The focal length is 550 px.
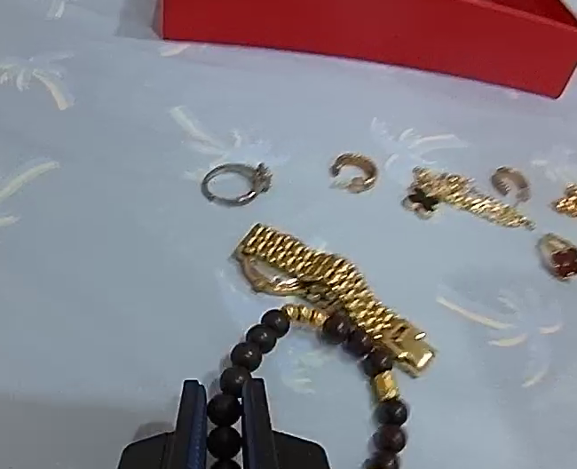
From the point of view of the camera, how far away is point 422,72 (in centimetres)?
28.7

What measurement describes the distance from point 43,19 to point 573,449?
1.041 ft

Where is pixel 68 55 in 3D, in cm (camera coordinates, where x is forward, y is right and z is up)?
(24.2, -10.5, 8.9)

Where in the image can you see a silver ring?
(236, 186)

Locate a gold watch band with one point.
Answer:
[329,290]

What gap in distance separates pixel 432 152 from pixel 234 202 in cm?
9.9

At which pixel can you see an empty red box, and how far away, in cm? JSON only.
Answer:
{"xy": [365, 15], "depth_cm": 25.9}

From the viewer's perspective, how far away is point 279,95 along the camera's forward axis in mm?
244

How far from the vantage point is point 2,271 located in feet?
0.501

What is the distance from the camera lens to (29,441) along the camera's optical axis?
0.396 ft

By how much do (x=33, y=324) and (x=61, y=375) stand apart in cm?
1.9

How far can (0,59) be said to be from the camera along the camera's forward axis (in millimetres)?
232

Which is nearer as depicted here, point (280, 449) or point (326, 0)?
point (280, 449)

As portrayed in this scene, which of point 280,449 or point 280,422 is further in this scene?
point 280,422

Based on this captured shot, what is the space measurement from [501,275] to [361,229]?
0.056m

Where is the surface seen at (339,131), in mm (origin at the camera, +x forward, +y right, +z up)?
(232, 22, 44)

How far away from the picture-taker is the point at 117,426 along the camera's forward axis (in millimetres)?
129

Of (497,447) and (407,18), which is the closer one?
(497,447)

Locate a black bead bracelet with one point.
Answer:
(387, 428)

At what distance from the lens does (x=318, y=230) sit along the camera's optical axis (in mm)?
189

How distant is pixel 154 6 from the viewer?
288 millimetres
